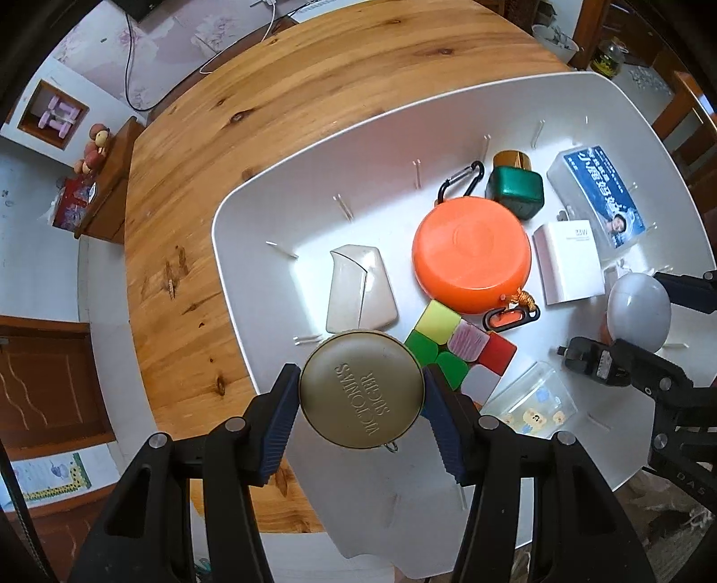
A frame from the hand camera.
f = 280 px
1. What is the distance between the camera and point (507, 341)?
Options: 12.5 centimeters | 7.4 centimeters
12.5 centimeters
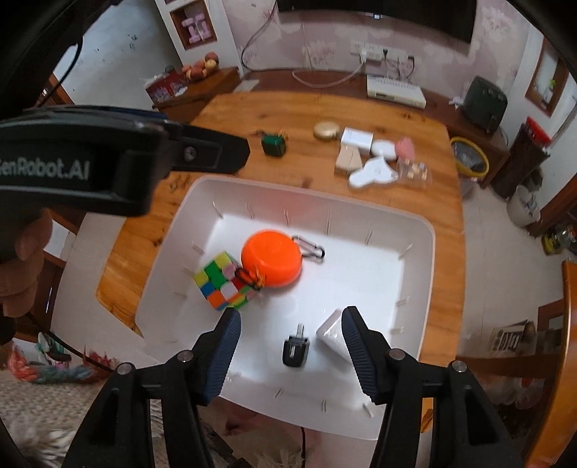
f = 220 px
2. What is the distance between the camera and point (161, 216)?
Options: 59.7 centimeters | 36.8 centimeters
36.8 centimeters
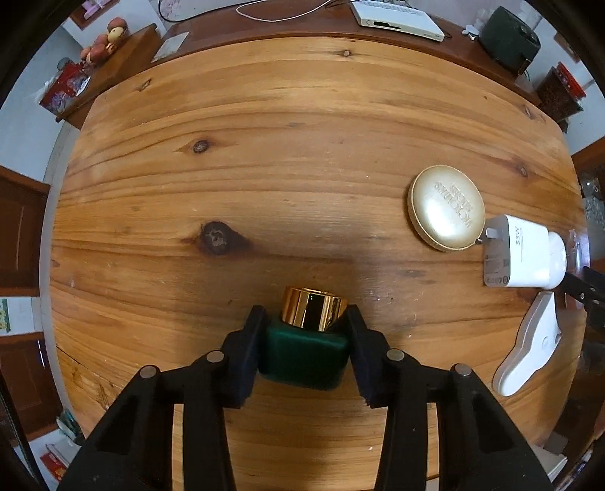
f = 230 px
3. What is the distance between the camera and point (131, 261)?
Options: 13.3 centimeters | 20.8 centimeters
13.3 centimeters
